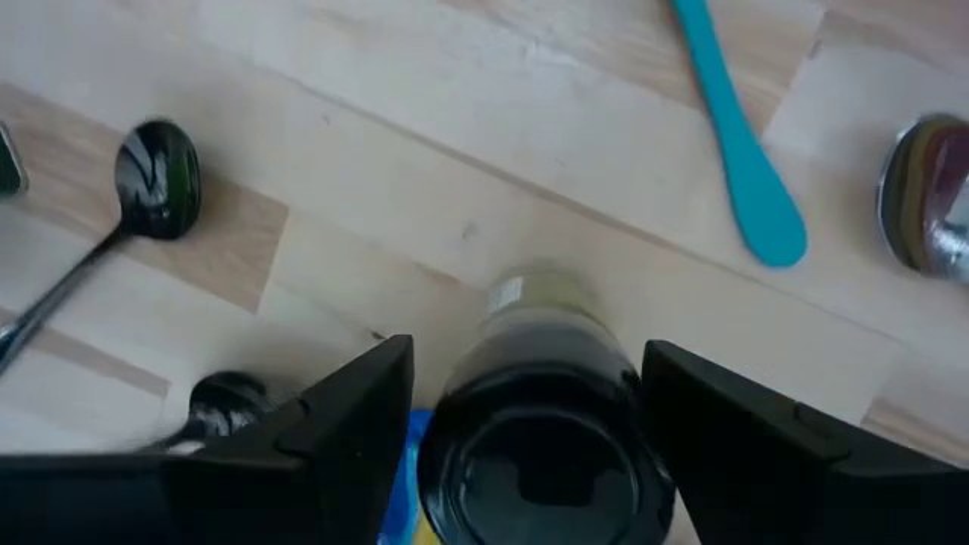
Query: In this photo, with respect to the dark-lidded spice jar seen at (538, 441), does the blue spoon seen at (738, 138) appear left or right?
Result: Right
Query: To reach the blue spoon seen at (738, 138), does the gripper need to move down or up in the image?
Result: Up
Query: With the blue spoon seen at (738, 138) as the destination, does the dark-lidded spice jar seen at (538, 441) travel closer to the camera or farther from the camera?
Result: Farther
